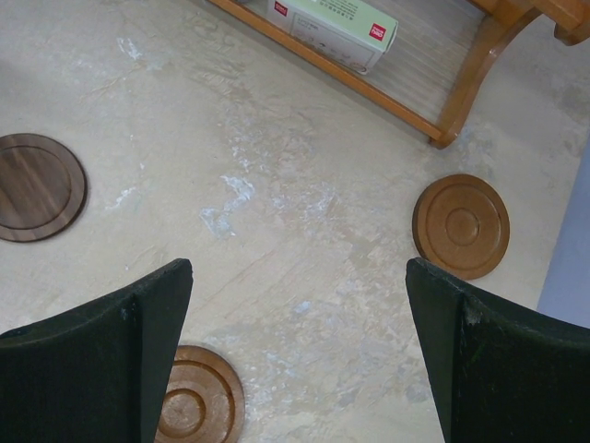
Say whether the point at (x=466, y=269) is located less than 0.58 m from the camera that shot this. yes
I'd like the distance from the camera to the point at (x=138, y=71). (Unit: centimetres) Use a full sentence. From the viewpoint of this photo, the point at (x=138, y=71) is 32.5 cm away.
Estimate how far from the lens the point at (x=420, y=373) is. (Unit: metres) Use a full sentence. From the lens, the point at (x=420, y=373) is about 0.361 m away.
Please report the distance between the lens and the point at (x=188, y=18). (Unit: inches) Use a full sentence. The point at (x=188, y=18) has a depth from the camera of 13.3 in.
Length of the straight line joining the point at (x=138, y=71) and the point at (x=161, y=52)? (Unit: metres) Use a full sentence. In the real scene, the point at (x=138, y=71) and the point at (x=161, y=52) are separated by 0.028 m, point to point.
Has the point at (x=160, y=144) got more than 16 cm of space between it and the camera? yes
